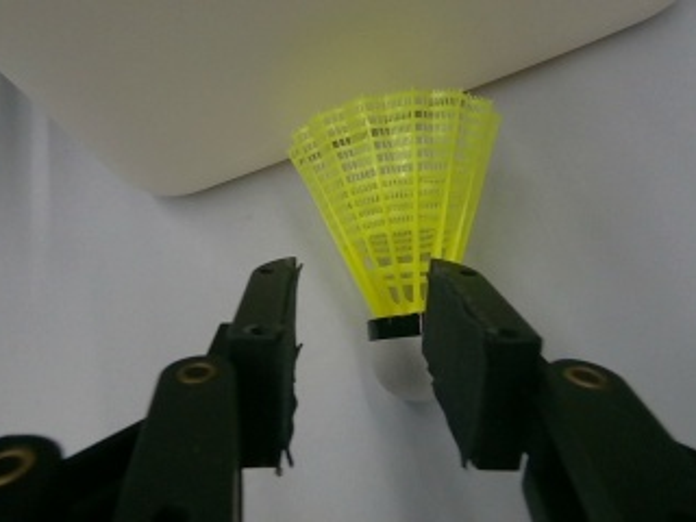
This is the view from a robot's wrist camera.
lens-to-pixel <496, 79> distance: 18 centimetres
depth at pixel <48, 251>: 20 centimetres
range to pixel <423, 433>: 14 centimetres
proximity winner pixel <242, 409> vs pixel <583, 292>: pixel <242, 409>
